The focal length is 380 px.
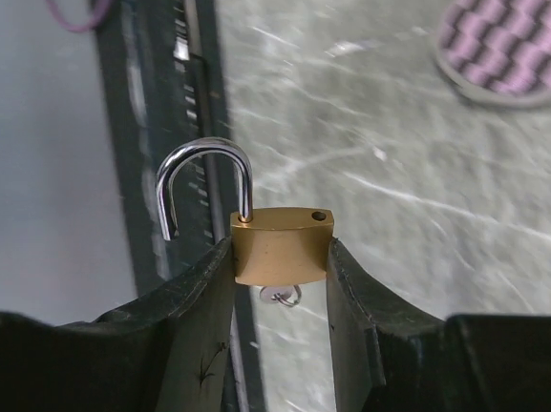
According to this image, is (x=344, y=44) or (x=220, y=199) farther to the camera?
(x=220, y=199)

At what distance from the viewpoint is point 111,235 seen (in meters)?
0.440

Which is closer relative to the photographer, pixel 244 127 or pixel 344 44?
pixel 344 44

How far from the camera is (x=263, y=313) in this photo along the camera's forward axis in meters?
0.361

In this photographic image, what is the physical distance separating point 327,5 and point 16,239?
513 millimetres

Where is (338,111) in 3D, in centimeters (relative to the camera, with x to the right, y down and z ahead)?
(5.1, -7.7, 30.0)

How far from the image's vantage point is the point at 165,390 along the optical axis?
0.217 feet

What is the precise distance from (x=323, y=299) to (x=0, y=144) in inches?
19.21

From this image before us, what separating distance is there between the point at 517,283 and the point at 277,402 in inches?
9.67

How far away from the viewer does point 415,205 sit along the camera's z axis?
28.1 cm

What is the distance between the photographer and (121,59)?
0.396 metres

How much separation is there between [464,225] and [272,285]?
187mm

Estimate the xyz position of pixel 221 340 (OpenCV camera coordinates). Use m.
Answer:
(-0.016, 0.039, 0.110)

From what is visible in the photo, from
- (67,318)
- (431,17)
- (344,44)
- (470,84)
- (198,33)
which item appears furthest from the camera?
(67,318)

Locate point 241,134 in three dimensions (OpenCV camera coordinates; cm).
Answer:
(-3.1, -6.5, 34.6)

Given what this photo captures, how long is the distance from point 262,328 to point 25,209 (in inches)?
14.74

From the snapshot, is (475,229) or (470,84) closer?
(470,84)

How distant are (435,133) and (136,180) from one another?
11.92 inches

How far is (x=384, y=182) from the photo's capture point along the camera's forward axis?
11.42 inches

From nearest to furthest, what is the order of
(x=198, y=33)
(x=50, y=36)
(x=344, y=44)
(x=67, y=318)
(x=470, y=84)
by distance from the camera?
(x=470, y=84) < (x=344, y=44) < (x=198, y=33) < (x=50, y=36) < (x=67, y=318)

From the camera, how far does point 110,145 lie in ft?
1.381

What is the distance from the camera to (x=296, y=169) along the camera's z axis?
1.063ft

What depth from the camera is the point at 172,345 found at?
0.226 ft
